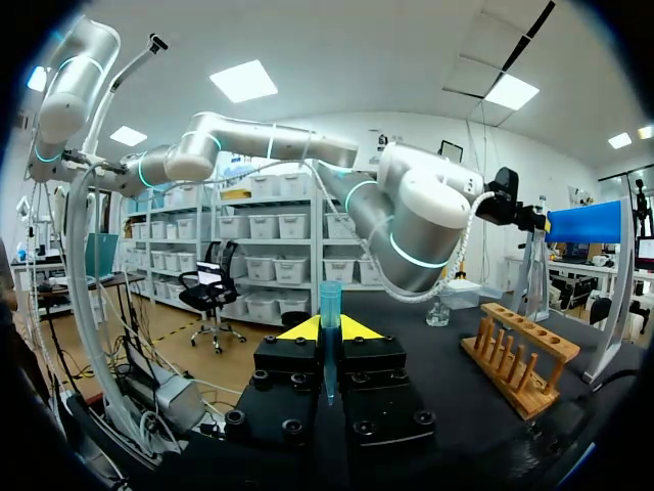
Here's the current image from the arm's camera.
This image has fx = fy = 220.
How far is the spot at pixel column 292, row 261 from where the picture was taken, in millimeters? 1946 mm
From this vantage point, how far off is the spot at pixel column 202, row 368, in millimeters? 1192 mm
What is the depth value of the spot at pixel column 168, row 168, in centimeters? 41.3 cm
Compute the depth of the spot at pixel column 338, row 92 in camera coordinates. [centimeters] 208.0 cm
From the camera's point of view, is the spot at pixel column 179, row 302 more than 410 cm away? No
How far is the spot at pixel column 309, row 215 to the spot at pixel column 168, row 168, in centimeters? 166.5 cm
